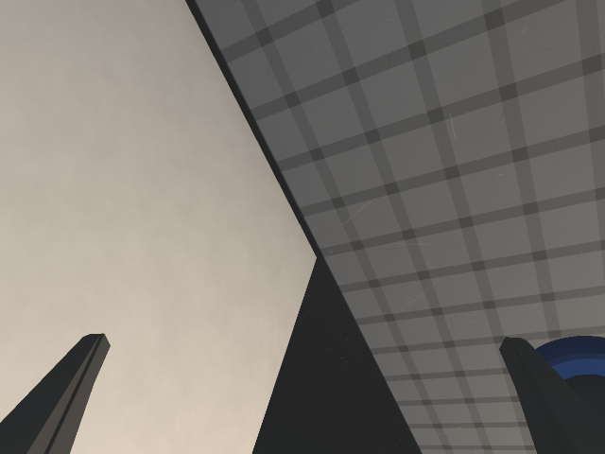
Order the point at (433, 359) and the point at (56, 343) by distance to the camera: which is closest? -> the point at (433, 359)
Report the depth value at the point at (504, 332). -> 13.4 inches
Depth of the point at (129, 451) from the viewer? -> 20.0 inches
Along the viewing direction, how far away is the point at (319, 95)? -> 10.4 inches
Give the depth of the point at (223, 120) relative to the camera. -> 34.4 inches
